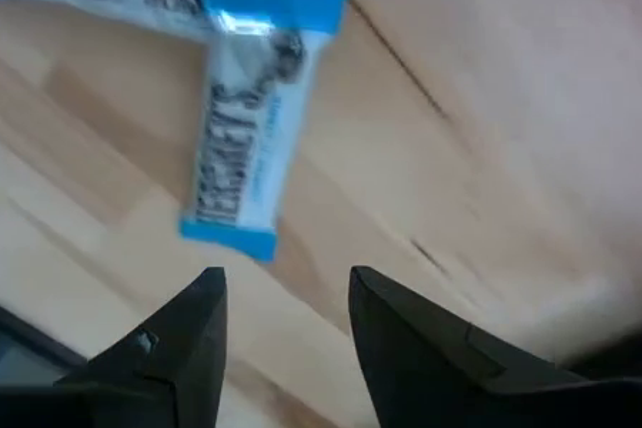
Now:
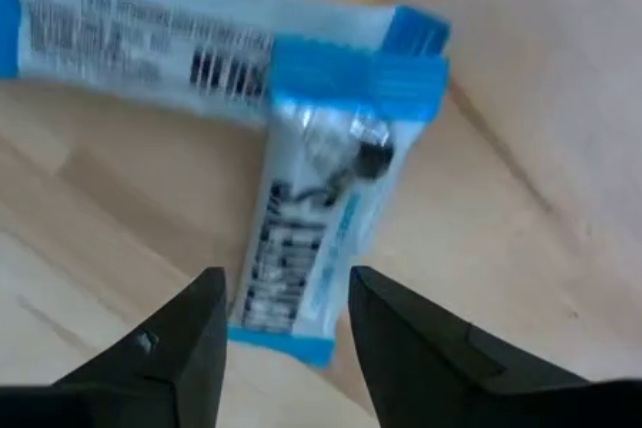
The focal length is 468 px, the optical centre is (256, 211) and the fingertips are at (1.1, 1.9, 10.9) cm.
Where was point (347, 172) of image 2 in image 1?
[270, 77]
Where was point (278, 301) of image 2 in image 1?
[224, 195]
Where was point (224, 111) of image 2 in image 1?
[171, 26]
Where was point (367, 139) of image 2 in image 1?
[283, 46]
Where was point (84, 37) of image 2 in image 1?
out of view
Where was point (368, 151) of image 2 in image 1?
[285, 57]
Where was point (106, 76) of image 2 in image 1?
out of view
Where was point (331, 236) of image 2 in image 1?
[261, 133]
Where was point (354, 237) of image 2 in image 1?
[280, 132]
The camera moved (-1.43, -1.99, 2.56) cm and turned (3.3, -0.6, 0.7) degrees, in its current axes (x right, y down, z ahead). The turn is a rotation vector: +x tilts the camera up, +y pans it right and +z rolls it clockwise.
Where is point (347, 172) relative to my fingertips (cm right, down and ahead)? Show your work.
Match in image 1: (270, 77)
Lens distortion: small
Without the rotation = (270, 77) rotated by (-3.3, 0.6, -0.7) degrees = (273, 105)
Disparity in x = 273 − 347 = -74 px
Pixels from centre = 273 − 256 = 17 px
Depth = (focal length × move right − pixels from centre × move ahead) ÷ disparity = (468 × (-1.43) − 17 × 2.56) ÷ (-74) = (-669.24 − 43.52) ÷ (-74) = -712.76 ÷ (-74) = 9.6 cm
Right of the camera = (x − centre x) × depth ÷ focal length = (347 − 256) × 9.6 ÷ 468 = 1.9 cm
Down from the camera = (y − centre y) × depth ÷ focal length = (172 − 211) × 9.6 ÷ 468 = -0.8 cm
Offset = (right, down, depth) − fingertips = (1.9, -0.8, 9.6) − (1.1, 1.9, 10.9) = (0.8, -2.7, -1.3) cm
Would the fingertips close on that exact spot? no
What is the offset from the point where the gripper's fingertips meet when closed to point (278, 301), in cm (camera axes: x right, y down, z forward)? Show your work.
Match in image 1: (224, 195)
Lens distortion: small
Without the rotation = (224, 195) rotated by (-3.3, 0.6, -0.7) degrees = (229, 222)
Disparity in y = 222 − 301 = -79 px
Pixels from centre = 222 − 211 = 11 px
Depth = (focal length × move down − pixels from centre × move ahead) ÷ disparity = (468 × (-1.99) − 11 × 2.56) ÷ (-79) = (-931.32 − 28.16) ÷ (-79) = -959.48 ÷ (-79) = 12.1 cm
Right of the camera = (x − centre x) × depth ÷ focal length = (278 − 256) × 12.1 ÷ 468 = 0.6 cm
Down from the camera = (y − centre y) × depth ÷ focal length = (301 − 211) × 12.1 ÷ 468 = 2.3 cm
Offset = (right, down, depth) − fingertips = (0.6, 2.3, 12.1) − (1.1, 1.9, 10.9) = (-0.5, 0.4, 1.2) cm
Would the fingertips close on that exact spot? maybe
